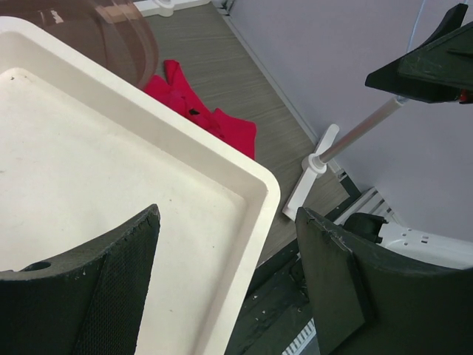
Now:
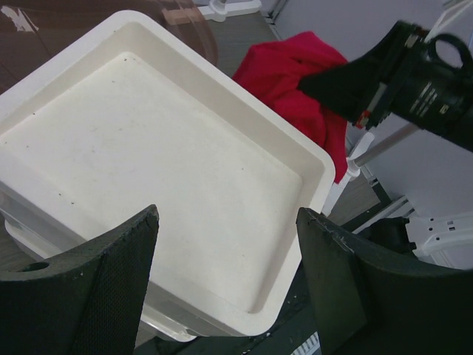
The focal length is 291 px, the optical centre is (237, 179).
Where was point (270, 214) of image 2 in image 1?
[206, 250]
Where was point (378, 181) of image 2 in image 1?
[346, 174]
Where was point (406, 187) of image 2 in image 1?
[377, 177]
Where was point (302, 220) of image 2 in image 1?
on the gripper
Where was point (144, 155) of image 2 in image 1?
[37, 201]
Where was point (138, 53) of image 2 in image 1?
[30, 69]
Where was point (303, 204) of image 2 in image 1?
[244, 235]
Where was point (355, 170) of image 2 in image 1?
[321, 166]
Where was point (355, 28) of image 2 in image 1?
[312, 16]
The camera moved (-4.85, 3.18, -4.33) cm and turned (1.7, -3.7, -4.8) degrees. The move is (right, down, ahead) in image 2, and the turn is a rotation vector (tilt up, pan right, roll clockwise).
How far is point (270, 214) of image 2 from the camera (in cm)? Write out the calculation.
Same point in image 1: (206, 250)
Lens distortion: small
Corrected for the turn = (206, 250) rotated by (-1.7, 3.7, 4.8) degrees = (219, 257)
Disparity in x = 219 - 270 = -51 px
Pixels from centre = 219 - 237 = -18 px
Depth = (focal length * move right - pixels from centre * move ahead) / disparity = (291 * (-4.85) - (-18) * (-4.33)) / (-51) = (-1411.35 - 77.94) / (-51) = -1489.29 / (-51) = 29.2 cm
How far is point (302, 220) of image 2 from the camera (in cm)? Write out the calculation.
Same point in image 1: it moves with the camera, so can't triangulate
Depth ~ 14.1 cm
